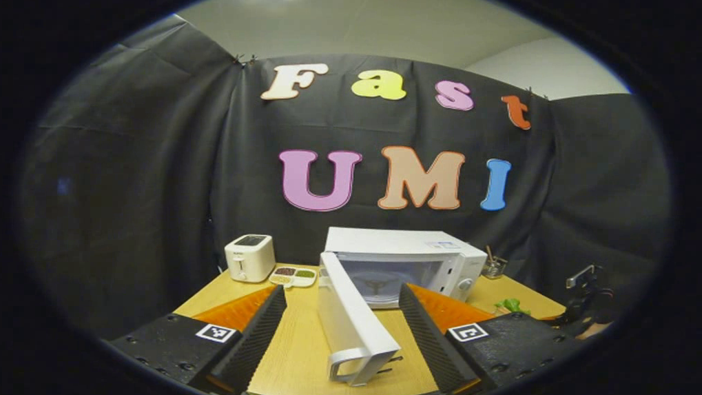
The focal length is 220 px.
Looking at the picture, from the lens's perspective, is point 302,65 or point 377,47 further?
point 377,47

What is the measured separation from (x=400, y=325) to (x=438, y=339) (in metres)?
0.507

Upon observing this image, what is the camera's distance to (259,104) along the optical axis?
770mm

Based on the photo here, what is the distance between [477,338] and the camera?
61 millimetres

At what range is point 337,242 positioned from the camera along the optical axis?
1.782 ft

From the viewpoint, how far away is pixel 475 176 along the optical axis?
0.825 m

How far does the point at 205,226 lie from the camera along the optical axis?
2.557 feet

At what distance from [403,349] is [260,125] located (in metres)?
0.952

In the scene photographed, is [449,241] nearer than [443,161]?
Yes

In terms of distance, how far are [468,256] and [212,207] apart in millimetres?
948

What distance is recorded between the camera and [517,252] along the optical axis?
2.803 ft

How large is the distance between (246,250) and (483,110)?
1157 mm

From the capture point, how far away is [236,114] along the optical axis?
771 millimetres

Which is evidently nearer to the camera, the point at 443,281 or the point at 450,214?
the point at 443,281

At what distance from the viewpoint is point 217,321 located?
0.078 m

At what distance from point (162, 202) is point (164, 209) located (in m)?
0.029

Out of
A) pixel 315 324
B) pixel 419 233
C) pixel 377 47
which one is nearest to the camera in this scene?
pixel 315 324

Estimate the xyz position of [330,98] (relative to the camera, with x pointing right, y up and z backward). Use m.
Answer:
(-0.077, 0.439, -0.772)

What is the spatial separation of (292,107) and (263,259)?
652 mm

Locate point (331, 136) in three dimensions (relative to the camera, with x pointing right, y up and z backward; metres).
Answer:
(-0.073, 0.258, -0.790)

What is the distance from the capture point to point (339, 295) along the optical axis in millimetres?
272

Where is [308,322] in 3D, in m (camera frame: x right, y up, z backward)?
(-0.106, -0.364, -0.474)

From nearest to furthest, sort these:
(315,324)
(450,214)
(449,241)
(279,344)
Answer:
1. (279,344)
2. (315,324)
3. (449,241)
4. (450,214)
